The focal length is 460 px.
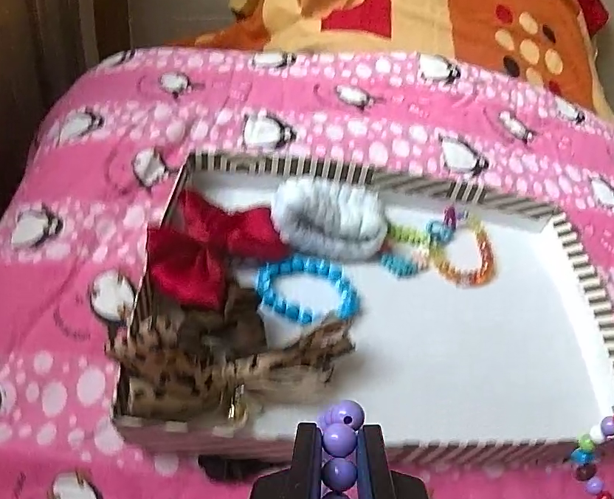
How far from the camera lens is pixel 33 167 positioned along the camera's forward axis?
37.2cm

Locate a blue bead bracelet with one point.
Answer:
(308, 293)

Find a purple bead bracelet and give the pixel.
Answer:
[339, 475]

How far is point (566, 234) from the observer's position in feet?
1.182

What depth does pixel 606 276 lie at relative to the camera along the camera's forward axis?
1.225 feet

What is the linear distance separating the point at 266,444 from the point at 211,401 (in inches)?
1.63

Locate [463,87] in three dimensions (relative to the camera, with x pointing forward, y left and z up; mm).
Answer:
(496, -179, 199)

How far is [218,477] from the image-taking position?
21.6cm

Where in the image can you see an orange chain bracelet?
(463,252)

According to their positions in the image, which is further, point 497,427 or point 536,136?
point 536,136

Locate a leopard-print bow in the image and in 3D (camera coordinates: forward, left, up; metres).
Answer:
[223, 367], at (0.242, 0.046, -0.064)

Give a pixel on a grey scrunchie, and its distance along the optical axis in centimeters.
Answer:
(330,215), 31.3 centimeters

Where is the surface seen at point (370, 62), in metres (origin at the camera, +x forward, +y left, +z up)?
(0.504, -0.070, 0.223)

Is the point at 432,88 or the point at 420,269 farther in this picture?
the point at 432,88

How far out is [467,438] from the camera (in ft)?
0.812

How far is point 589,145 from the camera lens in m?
0.499

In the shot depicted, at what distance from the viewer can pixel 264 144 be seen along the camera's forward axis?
0.419 meters

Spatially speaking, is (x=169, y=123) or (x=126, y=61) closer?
(x=169, y=123)

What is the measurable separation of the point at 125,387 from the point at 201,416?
0.143 feet

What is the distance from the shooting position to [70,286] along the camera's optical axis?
0.285m

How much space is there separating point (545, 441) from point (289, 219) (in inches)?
8.34

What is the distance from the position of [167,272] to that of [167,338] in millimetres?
68

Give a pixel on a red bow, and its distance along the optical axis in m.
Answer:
(201,252), 0.284 m
